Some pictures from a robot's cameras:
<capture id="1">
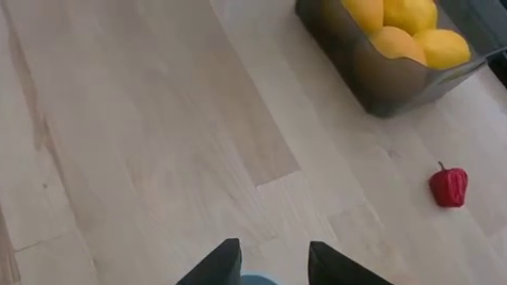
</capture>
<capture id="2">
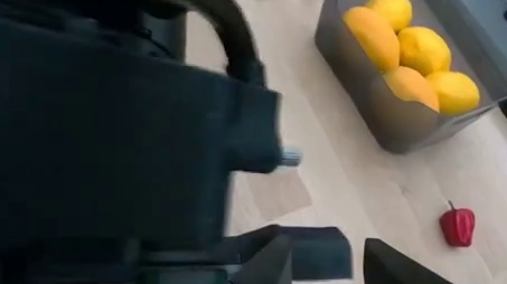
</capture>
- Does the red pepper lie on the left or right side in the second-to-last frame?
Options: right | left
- right
